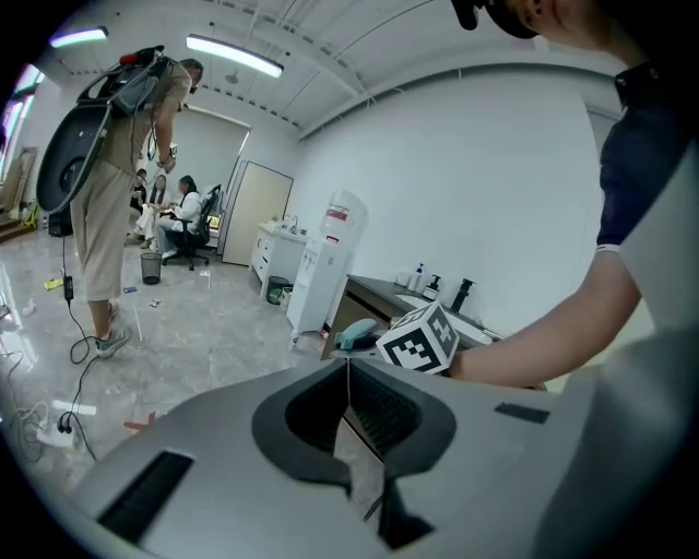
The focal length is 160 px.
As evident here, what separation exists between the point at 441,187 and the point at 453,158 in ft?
0.801

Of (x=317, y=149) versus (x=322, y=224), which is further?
(x=317, y=149)

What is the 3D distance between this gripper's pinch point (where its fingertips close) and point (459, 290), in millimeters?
864

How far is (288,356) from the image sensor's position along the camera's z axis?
1151 mm

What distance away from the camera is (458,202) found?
0.865m

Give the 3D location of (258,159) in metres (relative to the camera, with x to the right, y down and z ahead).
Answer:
(-1.766, -2.332, 2.583)

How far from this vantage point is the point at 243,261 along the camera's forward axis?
2.688 m

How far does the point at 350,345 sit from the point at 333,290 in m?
1.247

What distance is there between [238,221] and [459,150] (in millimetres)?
3153

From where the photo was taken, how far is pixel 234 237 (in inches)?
98.80

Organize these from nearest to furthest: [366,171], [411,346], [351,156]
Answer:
[411,346] < [366,171] < [351,156]

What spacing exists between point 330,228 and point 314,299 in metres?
0.633

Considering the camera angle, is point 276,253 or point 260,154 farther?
point 260,154

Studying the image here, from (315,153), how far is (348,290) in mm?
2865

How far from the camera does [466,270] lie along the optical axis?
0.809m

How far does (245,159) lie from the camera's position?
2.434 metres

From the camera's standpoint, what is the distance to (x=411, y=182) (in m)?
1.116

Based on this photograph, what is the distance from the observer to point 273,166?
2.782m

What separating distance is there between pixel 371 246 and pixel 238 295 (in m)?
1.592

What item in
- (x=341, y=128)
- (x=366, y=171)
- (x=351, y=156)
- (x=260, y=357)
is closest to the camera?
(x=260, y=357)

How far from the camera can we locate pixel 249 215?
2.586 m

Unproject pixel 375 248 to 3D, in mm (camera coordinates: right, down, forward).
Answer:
(214, -245, 1307)

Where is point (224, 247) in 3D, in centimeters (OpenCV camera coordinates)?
(-215.0, -54.6, 244.5)

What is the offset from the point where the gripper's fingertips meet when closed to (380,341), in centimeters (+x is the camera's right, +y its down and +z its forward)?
(3.1, 2.4, 8.4)

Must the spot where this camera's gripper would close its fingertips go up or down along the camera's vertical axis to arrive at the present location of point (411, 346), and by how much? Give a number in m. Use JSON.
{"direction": "down", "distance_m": 0.025}

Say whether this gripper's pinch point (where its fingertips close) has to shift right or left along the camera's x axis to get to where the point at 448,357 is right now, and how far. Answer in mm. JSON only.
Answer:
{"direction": "right", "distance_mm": 109}

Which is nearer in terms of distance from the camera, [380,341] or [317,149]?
[380,341]
